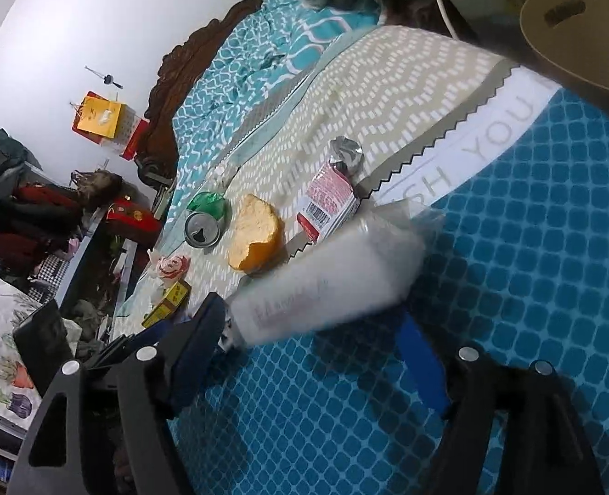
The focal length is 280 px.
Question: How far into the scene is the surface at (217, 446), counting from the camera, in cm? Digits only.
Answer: 20.1

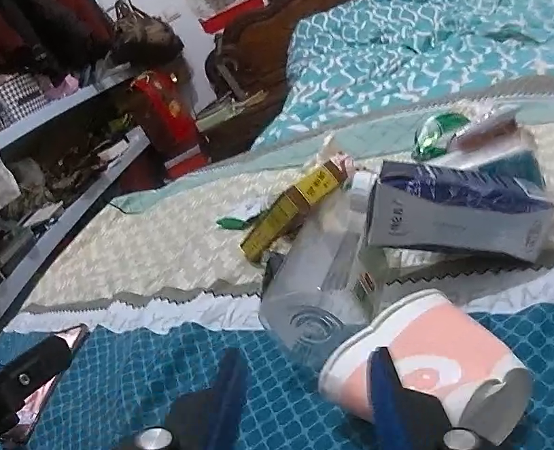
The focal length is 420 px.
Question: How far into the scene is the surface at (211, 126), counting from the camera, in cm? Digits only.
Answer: 207.9

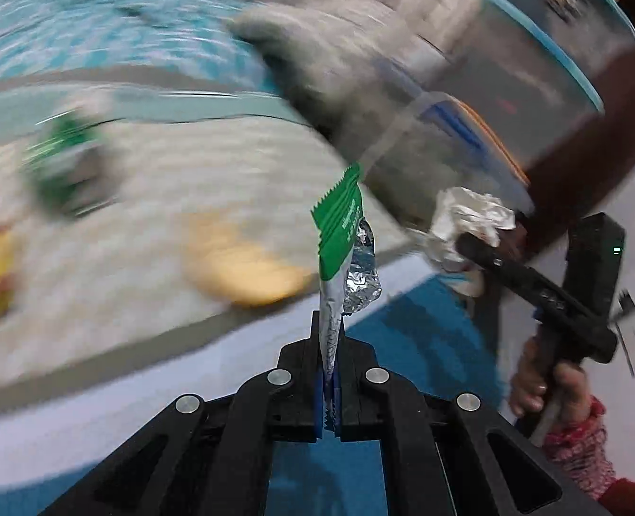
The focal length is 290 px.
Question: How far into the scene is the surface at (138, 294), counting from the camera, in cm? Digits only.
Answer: 18.8

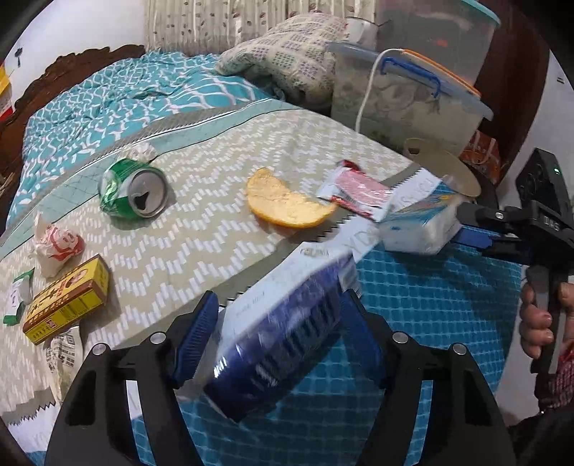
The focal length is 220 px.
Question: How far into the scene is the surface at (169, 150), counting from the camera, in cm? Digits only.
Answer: 32.5

